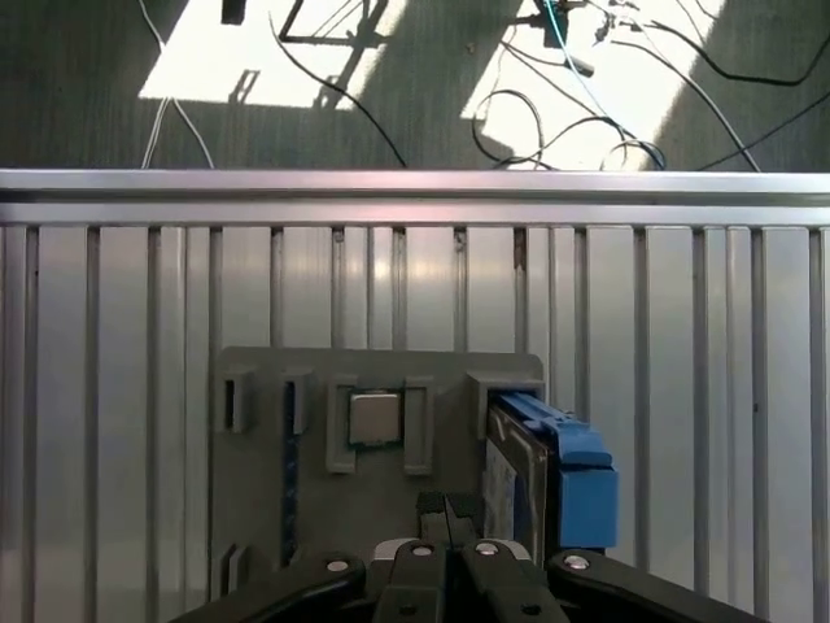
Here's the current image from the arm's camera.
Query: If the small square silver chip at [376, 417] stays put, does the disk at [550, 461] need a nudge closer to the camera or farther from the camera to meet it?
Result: farther
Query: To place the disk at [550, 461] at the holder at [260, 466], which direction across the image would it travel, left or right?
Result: left
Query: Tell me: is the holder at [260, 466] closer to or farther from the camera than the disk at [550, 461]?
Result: farther
